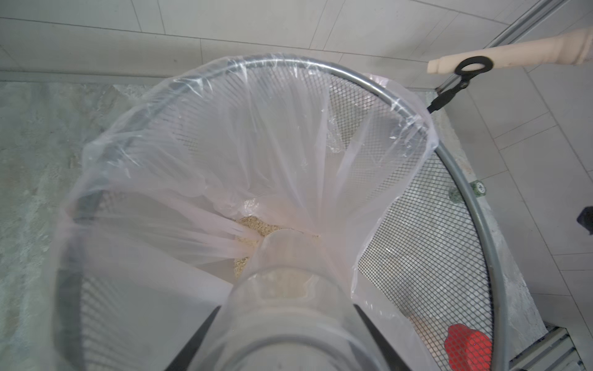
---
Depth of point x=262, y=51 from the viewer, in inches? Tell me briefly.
Close to 18.0 inches.
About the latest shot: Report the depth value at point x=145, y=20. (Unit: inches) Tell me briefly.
Roughly 14.1 inches.
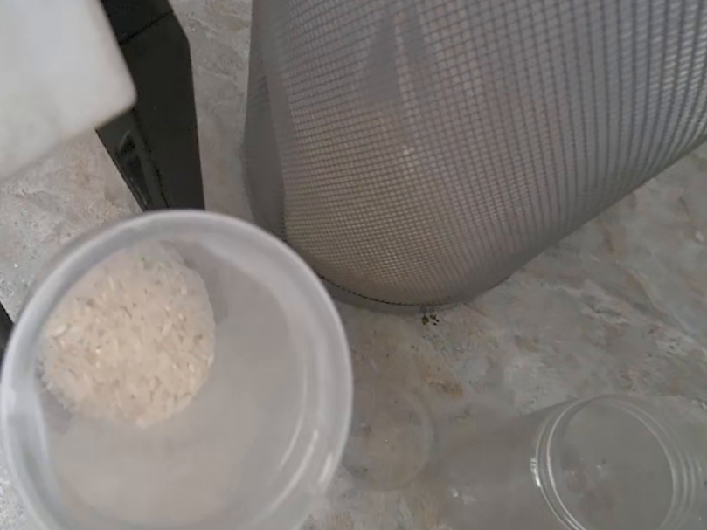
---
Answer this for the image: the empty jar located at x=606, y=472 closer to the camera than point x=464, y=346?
Yes.
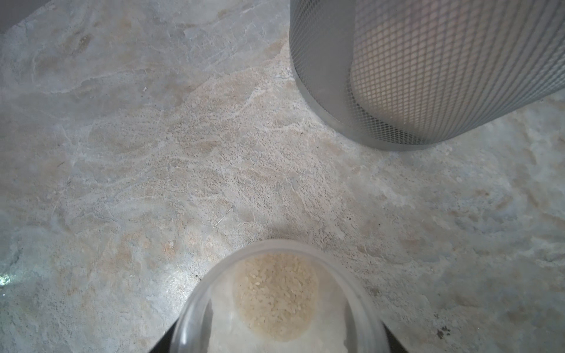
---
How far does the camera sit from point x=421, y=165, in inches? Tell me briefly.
Maybe 7.6 inches.
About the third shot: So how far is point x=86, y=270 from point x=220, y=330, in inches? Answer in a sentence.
My estimate is 7.1 inches.
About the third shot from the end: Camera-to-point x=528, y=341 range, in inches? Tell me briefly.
Approximately 20.6 inches.
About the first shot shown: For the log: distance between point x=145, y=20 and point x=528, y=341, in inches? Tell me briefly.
About 42.4 inches apart.
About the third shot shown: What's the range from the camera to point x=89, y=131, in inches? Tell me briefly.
8.3 inches.
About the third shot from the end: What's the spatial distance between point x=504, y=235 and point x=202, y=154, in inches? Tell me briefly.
Close to 35.1 inches.
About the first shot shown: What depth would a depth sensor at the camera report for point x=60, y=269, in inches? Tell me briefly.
Approximately 3.2 inches.
